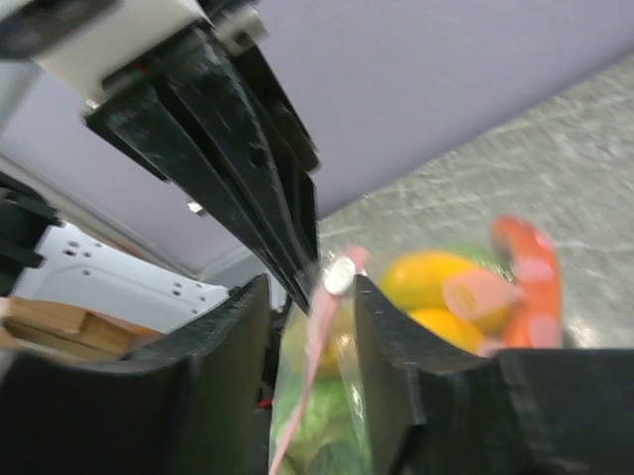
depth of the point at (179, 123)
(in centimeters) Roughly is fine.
15 centimeters.
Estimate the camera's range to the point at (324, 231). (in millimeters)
679 millimeters.
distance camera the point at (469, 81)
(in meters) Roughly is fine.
0.57 meters.
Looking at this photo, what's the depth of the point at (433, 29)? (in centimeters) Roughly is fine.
52 centimeters.
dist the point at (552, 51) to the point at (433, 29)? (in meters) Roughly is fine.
0.18 meters.
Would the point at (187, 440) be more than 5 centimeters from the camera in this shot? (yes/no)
Yes.
